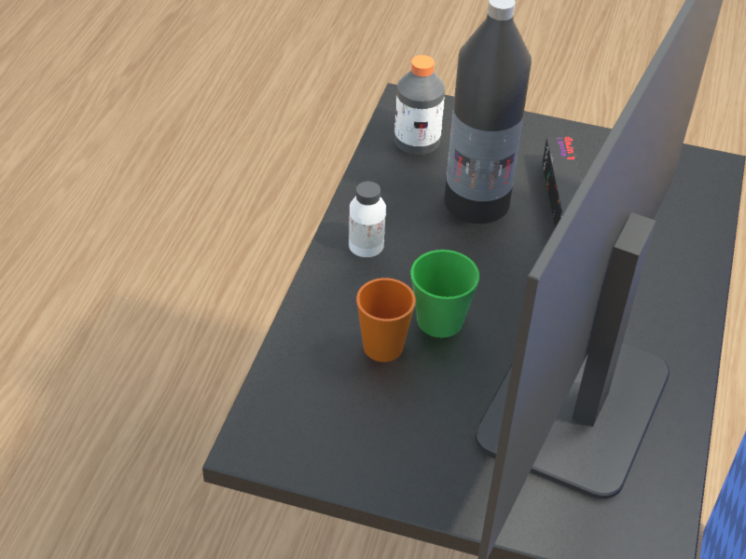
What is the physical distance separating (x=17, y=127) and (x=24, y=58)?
304mm

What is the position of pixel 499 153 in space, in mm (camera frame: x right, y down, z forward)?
(157, -157, 1499)

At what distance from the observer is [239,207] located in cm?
294.0

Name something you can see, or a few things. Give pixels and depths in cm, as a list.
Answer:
- cup (384, 305): 141.4 cm

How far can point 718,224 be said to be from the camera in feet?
5.237

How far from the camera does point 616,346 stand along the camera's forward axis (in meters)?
1.266

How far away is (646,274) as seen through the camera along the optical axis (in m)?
1.527

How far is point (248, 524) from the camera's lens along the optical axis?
7.607ft

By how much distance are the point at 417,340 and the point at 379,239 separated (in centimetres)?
15.5

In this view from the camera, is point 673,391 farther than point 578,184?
No

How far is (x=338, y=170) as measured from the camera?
304.8 cm

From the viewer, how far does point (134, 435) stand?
96.67 inches

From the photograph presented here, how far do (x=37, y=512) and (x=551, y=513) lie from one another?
4.442 feet

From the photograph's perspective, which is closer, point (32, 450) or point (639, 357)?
point (639, 357)

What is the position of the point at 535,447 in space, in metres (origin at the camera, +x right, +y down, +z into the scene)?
(0.155, 0.161, 1.151)

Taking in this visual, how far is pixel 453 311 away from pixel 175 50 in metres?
2.191

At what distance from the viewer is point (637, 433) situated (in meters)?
1.339

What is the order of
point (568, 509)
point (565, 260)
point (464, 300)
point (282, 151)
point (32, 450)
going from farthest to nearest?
point (282, 151) > point (32, 450) > point (464, 300) > point (568, 509) > point (565, 260)
